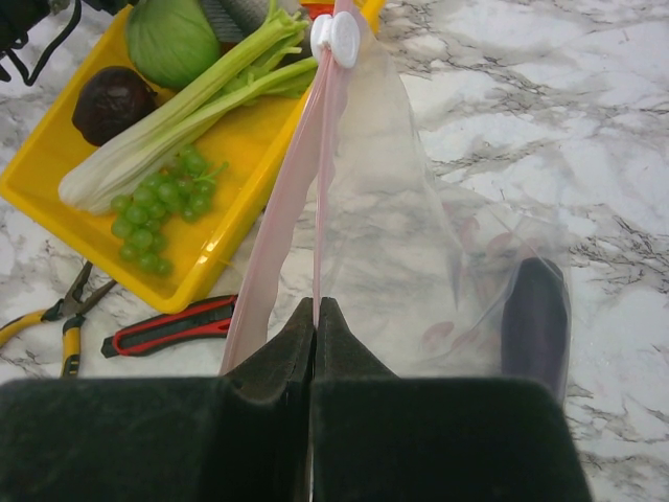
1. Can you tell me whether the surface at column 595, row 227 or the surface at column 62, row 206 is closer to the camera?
The surface at column 595, row 227, I think.
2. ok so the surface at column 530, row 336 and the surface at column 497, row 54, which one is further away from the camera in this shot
My answer is the surface at column 497, row 54.
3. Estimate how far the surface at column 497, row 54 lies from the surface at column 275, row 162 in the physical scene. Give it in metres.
Straight line: 0.252 metres.
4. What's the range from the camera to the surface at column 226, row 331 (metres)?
Roughly 0.378 metres from the viewpoint.
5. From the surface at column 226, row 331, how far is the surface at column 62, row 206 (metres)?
roughly 0.237 metres
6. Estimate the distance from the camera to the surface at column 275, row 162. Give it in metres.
Depth: 0.361 metres.
